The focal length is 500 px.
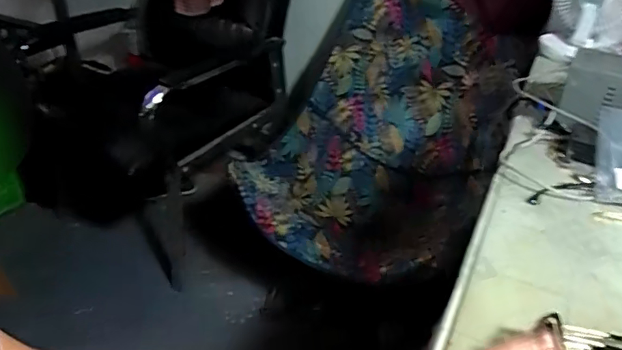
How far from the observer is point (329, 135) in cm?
133.2

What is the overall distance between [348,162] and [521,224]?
819 mm

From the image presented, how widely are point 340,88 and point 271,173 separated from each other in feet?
1.073

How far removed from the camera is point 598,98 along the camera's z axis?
0.624 metres

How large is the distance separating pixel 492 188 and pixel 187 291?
106.5 cm

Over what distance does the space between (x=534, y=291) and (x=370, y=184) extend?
86.2 centimetres

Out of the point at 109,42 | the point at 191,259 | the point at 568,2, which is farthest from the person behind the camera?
the point at 109,42

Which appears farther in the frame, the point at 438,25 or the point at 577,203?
the point at 438,25

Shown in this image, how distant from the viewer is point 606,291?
445 millimetres

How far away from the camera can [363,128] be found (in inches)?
52.95

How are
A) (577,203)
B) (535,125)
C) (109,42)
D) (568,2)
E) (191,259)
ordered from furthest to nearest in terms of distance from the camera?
(109,42), (191,259), (568,2), (535,125), (577,203)

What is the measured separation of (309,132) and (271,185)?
20.4 cm

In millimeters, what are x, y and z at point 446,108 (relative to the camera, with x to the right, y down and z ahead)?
(366, -179, 1300)

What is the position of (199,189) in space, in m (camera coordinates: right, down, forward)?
(-0.371, 0.047, 1.729)

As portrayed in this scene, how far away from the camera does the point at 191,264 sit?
1.495m

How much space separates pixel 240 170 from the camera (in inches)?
44.38

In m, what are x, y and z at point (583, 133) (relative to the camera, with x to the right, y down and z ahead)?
(0.358, -0.054, 0.617)

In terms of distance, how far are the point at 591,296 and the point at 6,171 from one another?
166.4cm

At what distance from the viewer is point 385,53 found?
53.17 inches

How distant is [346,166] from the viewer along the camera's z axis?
52.35 inches

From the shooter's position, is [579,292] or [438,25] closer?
[579,292]

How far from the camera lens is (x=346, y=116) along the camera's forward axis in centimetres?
134.5

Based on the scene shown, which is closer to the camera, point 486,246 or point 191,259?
point 486,246
